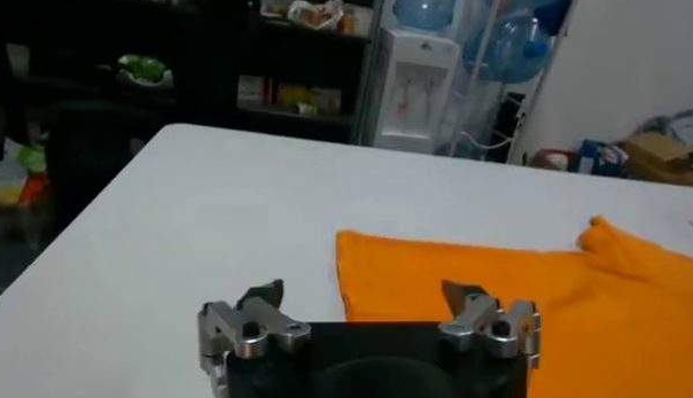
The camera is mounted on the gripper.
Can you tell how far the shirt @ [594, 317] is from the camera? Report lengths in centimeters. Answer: ~36.8 centimeters
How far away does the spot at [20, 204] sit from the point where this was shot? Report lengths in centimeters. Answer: ~129.7 centimeters
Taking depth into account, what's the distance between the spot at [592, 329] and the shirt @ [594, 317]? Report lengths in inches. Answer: ~0.9 inches
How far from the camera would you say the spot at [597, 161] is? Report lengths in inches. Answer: ~83.6 inches
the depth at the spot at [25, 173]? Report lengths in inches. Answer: ~54.5 inches
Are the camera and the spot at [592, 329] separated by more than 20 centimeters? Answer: Yes
